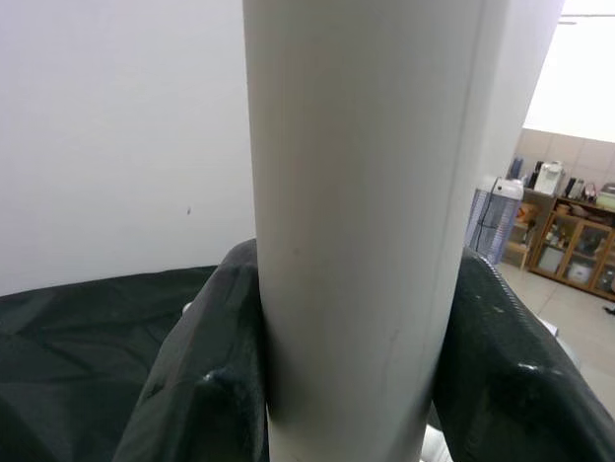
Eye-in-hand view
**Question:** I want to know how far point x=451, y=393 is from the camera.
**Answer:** around 0.065 m

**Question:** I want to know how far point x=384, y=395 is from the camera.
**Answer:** around 0.065 m

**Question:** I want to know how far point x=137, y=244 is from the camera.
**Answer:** around 0.643 m

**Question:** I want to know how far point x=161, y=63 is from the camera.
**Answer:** around 0.567 m

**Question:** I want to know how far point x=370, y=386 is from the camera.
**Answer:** around 0.064 m

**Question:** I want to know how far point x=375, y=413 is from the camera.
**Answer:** around 0.066 m

